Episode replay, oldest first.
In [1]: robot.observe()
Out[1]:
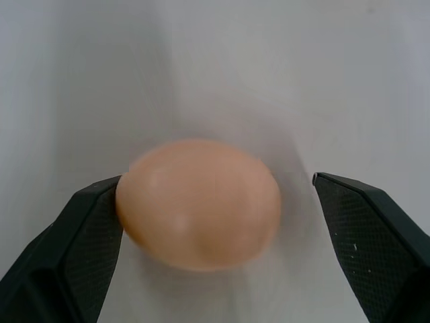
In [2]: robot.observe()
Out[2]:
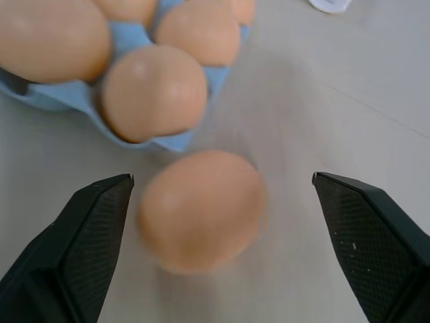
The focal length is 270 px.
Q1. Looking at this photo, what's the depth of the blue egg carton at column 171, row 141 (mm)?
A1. 116 millimeters

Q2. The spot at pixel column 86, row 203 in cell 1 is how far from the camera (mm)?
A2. 69 millimeters

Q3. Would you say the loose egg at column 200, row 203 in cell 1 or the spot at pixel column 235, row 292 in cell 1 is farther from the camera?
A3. The spot at pixel column 235, row 292 in cell 1

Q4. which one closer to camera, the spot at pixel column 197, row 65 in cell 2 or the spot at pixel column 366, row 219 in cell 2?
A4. The spot at pixel column 366, row 219 in cell 2

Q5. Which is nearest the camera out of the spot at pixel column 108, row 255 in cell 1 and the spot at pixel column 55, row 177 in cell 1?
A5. The spot at pixel column 108, row 255 in cell 1

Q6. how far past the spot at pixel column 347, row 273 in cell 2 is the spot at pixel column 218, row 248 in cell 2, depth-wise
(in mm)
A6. 22 millimeters

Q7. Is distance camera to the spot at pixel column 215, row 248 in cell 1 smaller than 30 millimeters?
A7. No

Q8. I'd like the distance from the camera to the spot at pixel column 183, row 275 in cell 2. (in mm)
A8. 105 millimeters

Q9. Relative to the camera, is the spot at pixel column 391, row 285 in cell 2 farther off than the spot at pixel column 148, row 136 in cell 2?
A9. No

